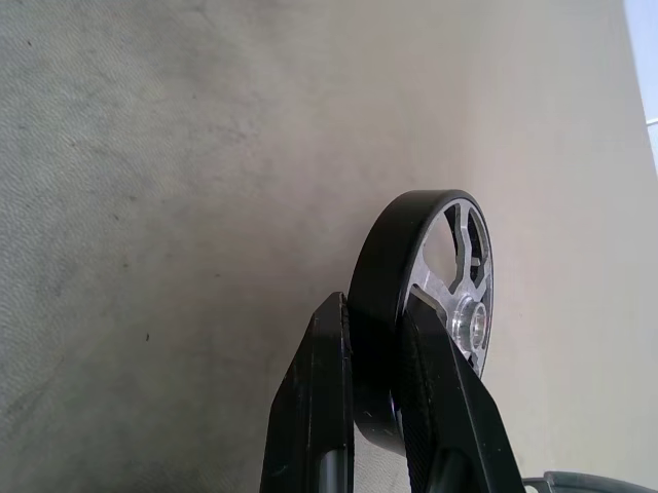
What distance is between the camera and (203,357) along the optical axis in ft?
0.312

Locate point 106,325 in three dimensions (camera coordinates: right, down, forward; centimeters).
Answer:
(-4.6, 1.7, 8.5)

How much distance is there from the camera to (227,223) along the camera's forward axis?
10.6cm

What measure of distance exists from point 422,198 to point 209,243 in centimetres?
5.5

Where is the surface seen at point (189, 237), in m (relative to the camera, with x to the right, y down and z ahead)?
(-0.033, -0.002, 0.099)

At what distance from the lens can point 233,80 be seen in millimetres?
114

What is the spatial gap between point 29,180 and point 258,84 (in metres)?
0.066

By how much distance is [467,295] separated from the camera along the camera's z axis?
0.134 metres

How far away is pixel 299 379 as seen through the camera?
0.070 m

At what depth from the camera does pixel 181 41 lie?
10.5 cm

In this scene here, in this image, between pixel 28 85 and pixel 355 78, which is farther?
pixel 355 78

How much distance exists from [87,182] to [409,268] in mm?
72

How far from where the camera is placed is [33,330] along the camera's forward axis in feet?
0.249

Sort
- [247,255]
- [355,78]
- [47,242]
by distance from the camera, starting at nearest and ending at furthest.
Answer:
[47,242] → [247,255] → [355,78]

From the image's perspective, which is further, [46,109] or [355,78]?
[355,78]

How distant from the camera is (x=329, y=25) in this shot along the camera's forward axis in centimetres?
14.3

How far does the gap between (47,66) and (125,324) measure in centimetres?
5.7

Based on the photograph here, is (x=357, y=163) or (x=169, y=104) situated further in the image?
(x=357, y=163)

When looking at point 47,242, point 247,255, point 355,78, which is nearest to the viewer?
point 47,242

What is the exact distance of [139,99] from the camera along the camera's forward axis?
9.7cm

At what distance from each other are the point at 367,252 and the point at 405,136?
8.6 cm

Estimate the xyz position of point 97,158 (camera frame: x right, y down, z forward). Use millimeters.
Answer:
(-50, -19, 88)

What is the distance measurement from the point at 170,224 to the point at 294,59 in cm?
7.0
